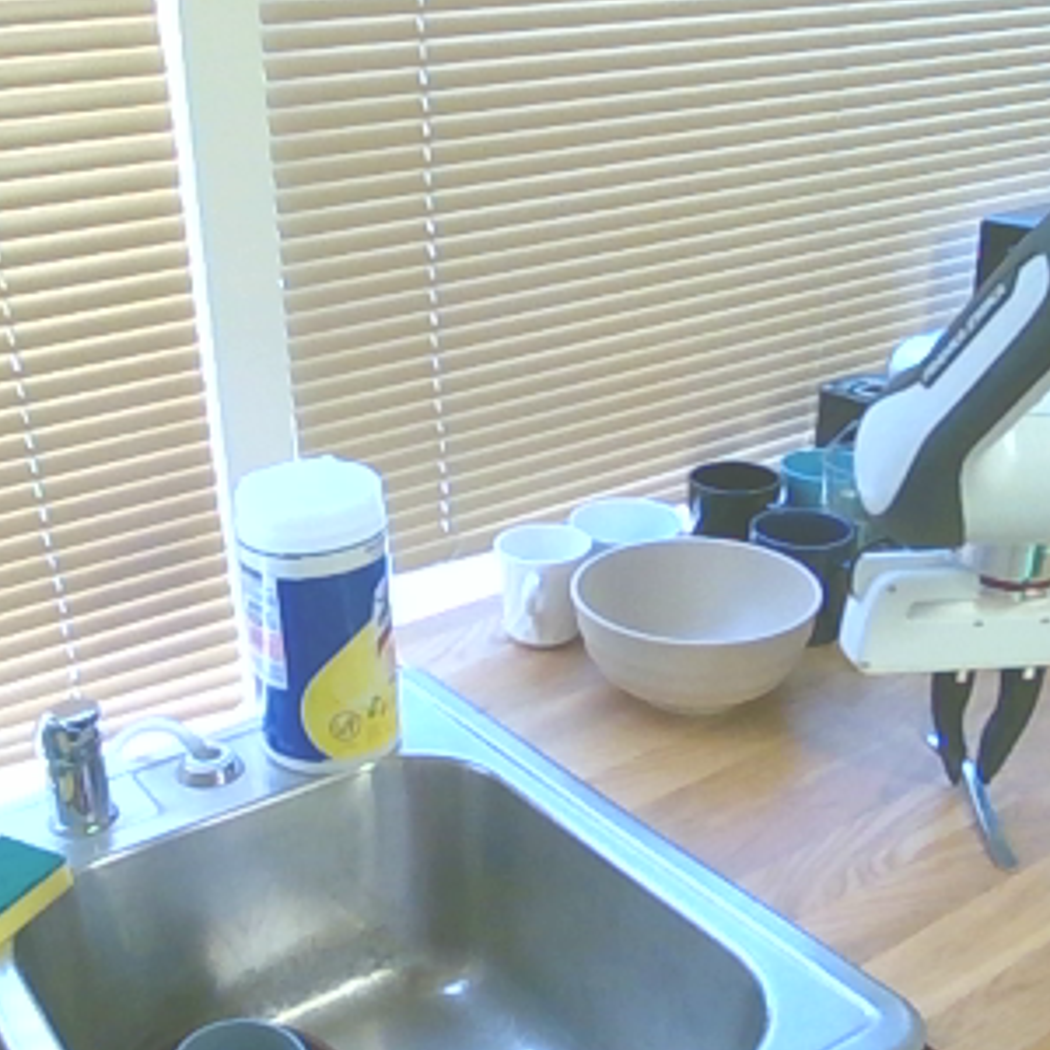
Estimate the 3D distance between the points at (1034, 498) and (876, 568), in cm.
16.1
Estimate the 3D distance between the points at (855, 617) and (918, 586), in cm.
4.3
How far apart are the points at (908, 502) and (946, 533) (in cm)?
3.1
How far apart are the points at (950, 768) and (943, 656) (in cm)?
9.5
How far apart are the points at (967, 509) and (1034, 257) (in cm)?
15.7
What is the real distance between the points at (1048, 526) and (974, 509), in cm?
4.4
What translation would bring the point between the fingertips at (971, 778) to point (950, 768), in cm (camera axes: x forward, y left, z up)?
-1.7, 2.2, 1.0
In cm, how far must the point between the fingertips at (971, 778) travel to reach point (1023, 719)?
5.9
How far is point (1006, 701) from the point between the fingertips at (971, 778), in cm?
6.6
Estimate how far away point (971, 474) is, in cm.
71.3
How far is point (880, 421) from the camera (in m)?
0.747
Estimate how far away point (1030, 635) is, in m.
0.891
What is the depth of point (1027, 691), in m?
0.917
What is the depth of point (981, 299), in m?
0.656
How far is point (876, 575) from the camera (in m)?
0.875
